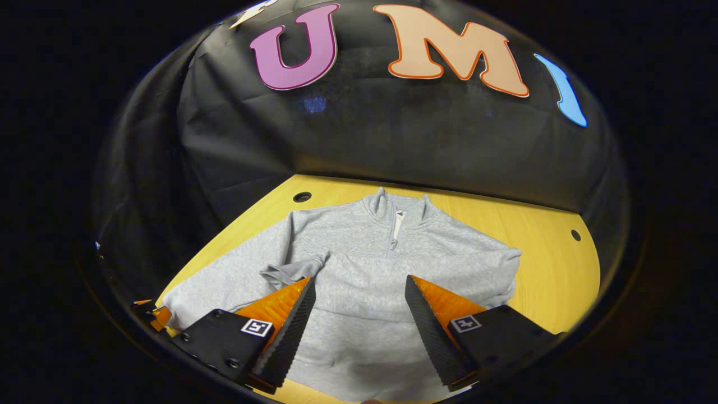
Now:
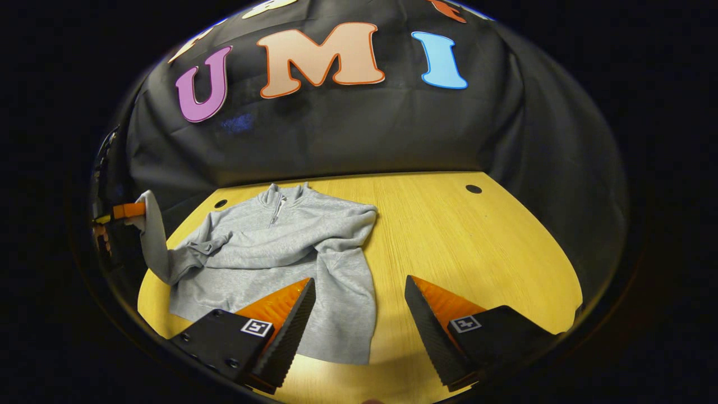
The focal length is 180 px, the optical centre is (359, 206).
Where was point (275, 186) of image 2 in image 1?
[383, 191]
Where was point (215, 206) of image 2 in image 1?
[295, 199]
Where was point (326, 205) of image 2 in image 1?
[463, 237]
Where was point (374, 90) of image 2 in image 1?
[516, 104]
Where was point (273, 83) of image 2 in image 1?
[406, 60]
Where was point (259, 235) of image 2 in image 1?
[377, 267]
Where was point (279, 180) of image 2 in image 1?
[382, 181]
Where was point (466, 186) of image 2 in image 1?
[571, 231]
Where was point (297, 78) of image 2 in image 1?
[438, 63]
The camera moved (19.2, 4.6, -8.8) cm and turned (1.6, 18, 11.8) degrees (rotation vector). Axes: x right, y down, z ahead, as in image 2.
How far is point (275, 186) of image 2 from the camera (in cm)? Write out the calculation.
Same point in image 1: (383, 191)
Lens distortion: too large to triangulate
Estimated depth: about 56.1 cm
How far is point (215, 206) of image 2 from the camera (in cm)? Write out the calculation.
Same point in image 1: (295, 199)
Lens distortion: too large to triangulate
Estimated depth: about 49.7 cm
